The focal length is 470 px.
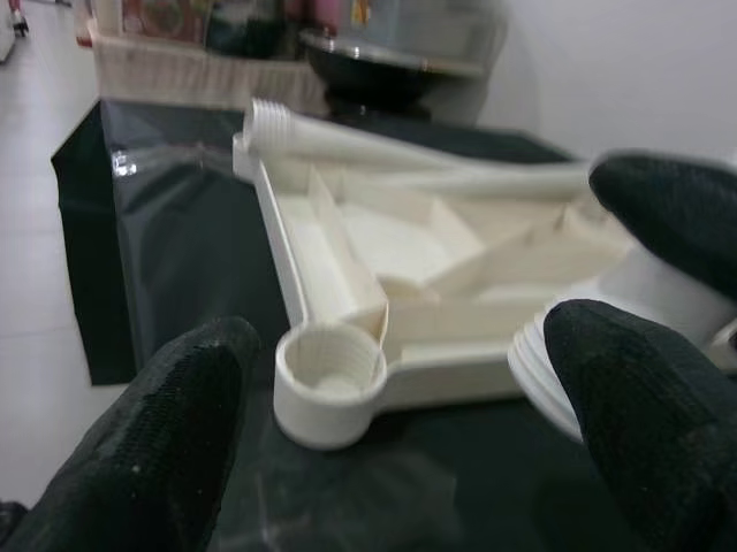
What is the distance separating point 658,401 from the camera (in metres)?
0.068

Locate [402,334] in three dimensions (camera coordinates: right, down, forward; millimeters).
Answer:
(14, 31, 253)

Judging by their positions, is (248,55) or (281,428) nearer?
(281,428)

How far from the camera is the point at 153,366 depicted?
0.075 m

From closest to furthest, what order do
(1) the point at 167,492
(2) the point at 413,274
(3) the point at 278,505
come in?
(1) the point at 167,492
(3) the point at 278,505
(2) the point at 413,274

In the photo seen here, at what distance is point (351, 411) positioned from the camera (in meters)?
0.210

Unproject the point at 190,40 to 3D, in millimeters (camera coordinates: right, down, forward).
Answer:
(-403, -514, 1018)

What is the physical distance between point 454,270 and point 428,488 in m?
0.179

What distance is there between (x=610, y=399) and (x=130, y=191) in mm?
405

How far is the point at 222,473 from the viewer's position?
3.08 inches

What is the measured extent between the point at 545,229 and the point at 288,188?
250 mm

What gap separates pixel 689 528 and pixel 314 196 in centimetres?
38.3

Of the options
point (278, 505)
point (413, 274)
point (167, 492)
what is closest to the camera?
point (167, 492)

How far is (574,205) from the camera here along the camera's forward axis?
1.589ft

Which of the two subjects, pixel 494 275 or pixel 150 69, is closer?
pixel 494 275

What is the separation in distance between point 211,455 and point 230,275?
0.808 feet

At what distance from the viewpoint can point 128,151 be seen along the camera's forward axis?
1.502 feet

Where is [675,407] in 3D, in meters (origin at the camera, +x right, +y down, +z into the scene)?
(0.042, 0.018, 0.066)

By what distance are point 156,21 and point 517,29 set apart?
2.446ft

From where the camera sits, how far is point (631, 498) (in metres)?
0.071

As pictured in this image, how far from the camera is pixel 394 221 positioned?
0.429 meters

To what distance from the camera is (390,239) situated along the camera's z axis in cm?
40.7

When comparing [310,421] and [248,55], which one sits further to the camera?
[248,55]
